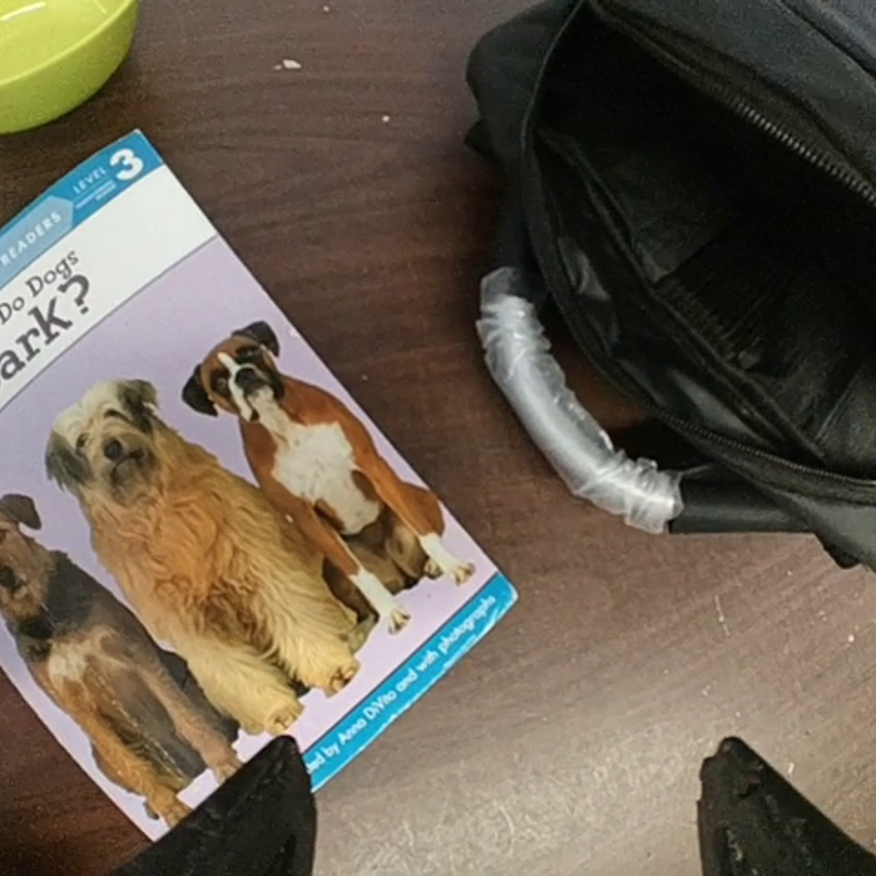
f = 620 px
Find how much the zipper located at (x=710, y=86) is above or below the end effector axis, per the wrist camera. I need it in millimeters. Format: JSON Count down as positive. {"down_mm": -116}
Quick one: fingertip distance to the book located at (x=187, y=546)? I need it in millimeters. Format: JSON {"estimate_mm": 131}
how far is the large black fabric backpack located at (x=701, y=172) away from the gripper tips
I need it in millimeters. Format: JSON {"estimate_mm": 206}
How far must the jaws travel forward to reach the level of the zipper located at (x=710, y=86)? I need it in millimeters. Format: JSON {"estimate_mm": 85}
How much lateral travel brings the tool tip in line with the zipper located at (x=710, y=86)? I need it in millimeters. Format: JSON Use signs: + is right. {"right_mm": 48}
